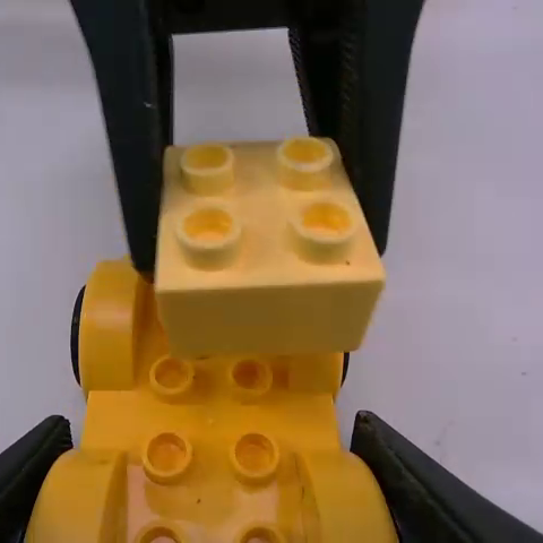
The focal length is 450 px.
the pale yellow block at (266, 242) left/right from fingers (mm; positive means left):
-8
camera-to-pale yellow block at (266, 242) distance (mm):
66
